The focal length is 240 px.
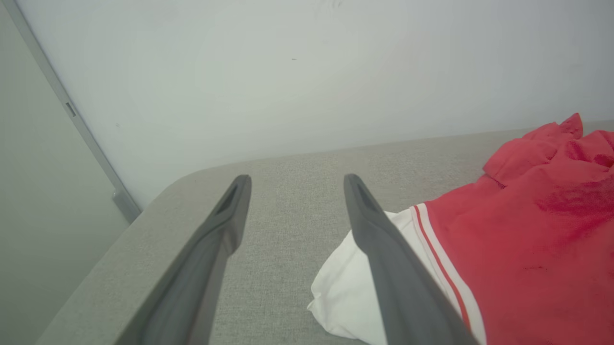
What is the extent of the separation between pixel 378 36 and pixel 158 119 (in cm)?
60.0

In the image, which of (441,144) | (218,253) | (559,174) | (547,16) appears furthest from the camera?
(547,16)

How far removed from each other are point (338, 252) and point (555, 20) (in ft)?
2.264

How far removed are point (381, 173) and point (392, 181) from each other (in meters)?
0.028

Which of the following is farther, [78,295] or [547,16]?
[547,16]

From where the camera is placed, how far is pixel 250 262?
0.261m

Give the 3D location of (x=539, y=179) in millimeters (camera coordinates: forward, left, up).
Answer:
(226, -237, -16)

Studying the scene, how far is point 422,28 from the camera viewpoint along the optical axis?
1.637 ft

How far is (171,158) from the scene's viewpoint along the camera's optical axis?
70.4cm

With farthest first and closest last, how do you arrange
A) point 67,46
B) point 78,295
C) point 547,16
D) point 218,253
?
point 67,46, point 547,16, point 78,295, point 218,253

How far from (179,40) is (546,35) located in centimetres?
82.9

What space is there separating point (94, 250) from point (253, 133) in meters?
0.576

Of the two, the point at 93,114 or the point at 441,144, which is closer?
the point at 441,144

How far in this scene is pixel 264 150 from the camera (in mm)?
669

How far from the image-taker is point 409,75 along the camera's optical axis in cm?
54.7

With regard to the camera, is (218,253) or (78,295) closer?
(218,253)

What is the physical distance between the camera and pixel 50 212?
0.547m

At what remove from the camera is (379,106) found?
0.588 meters

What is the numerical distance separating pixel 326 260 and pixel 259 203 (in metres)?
0.147

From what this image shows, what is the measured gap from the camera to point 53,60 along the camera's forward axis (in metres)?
0.566

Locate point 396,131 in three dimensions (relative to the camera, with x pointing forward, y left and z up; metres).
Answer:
(0.619, -0.241, 0.089)

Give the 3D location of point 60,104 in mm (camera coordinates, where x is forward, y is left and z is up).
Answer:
(588, 643, 158)

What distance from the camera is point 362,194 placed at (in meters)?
0.093
